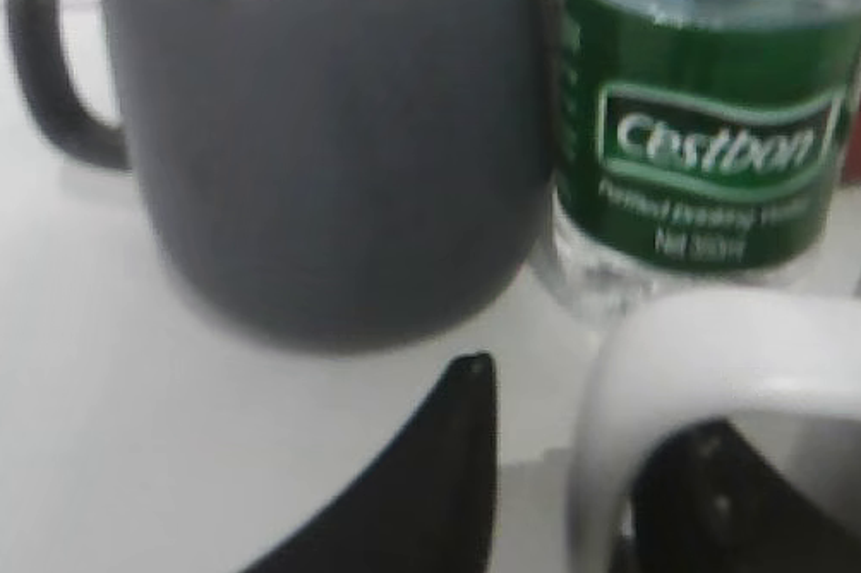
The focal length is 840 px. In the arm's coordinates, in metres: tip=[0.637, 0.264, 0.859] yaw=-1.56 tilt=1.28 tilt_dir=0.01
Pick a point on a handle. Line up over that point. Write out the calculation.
Handle: pixel (60, 117)
Where the gripper would land: (554, 552)
Error right in the image ≈ -0.115 m
Error up in the image ≈ 0.090 m
Image right, in the arm's axes = (cos(yaw), sin(yaw)) = (cos(-1.56), sin(-1.56)) = (0.011, -1.000)
Image up, in the arm's axes = (-sin(yaw), cos(yaw)) = (1.000, 0.011)
Move = error right * image right + error up * image up = -0.115 * (0.011, -1.000) + 0.090 * (1.000, 0.011) = (0.089, 0.116) m
Goal = tip + move = (0.637, 0.264) + (0.089, 0.116) = (0.726, 0.380) m
Length of the move = sqrt(0.089^2 + 0.116^2) = 0.146 m
Lined up before the move (within 0.02 m)? 0.146 >= 0.02, so no
